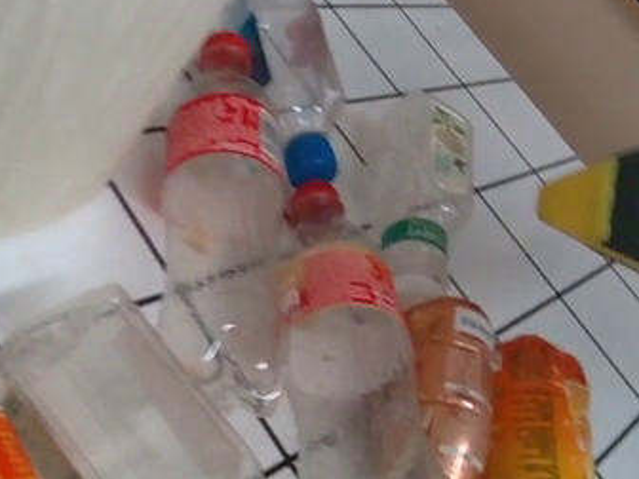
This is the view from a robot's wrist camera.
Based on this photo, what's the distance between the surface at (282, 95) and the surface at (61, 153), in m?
0.180 metres

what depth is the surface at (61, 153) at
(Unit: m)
0.298 metres

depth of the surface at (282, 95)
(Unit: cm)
45.1 centimetres

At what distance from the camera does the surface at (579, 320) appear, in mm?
565 millimetres

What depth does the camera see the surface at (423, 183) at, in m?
0.464 metres

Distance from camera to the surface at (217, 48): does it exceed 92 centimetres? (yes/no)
no

